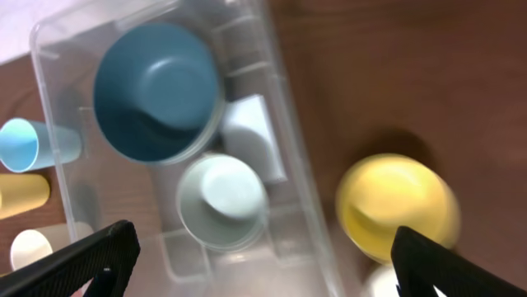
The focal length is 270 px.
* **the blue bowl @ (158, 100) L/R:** Left
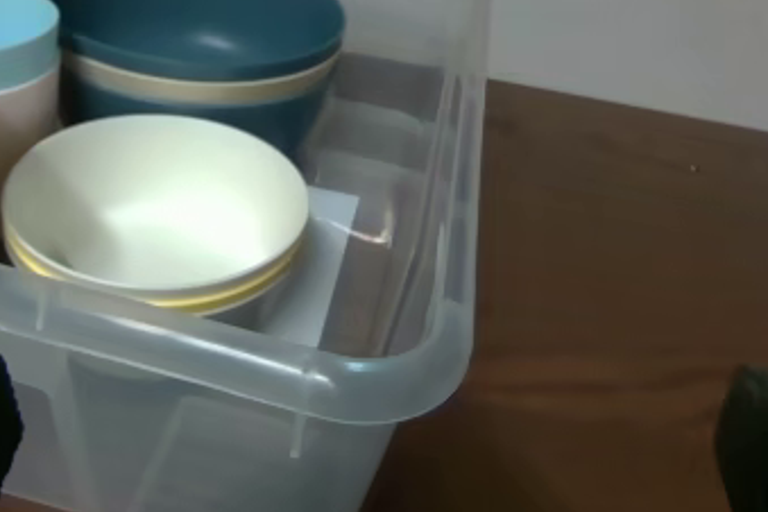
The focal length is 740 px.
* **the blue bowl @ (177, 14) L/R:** Left
